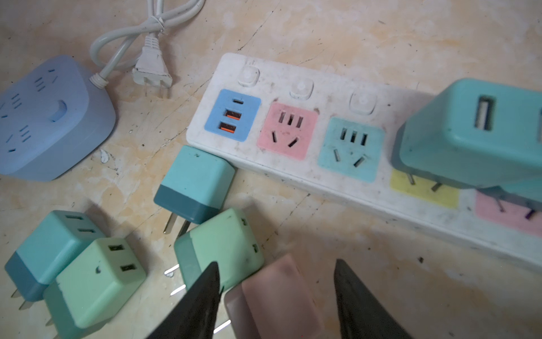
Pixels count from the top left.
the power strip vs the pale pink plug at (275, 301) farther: power strip
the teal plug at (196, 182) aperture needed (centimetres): 4.5
